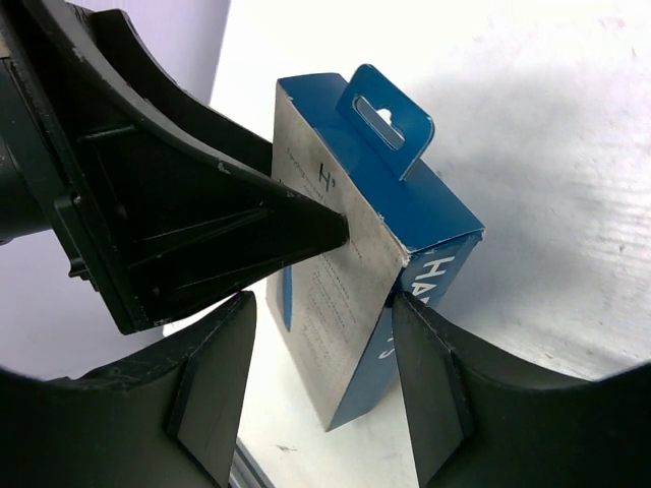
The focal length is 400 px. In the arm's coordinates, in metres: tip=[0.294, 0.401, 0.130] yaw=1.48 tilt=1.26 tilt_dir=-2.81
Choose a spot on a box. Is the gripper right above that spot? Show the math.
Box: pixel (356, 163)
Spot straight below the gripper: (357, 295)
Error right in the picture ≈ 0.015 m
Error up in the picture ≈ 0.049 m
Picture right, in the arm's axes = (cos(yaw), sin(yaw)) = (cos(1.48), sin(1.48)) = (0.091, 0.996)
Picture up, in the arm's axes = (-sin(yaw), cos(yaw)) = (-0.996, 0.091)
Move = error right × picture right + error up × picture up = 0.015 × (0.091, 0.996) + 0.049 × (-0.996, 0.091) = (-0.047, 0.019) m
Target = tip + move = (0.294, 0.401) + (-0.047, 0.019) = (0.247, 0.420) m
Distance to move = √((-0.047)² + 0.019²) = 0.051 m
Lined up (within 0.02 m)? 0.051 ≥ 0.02, so no
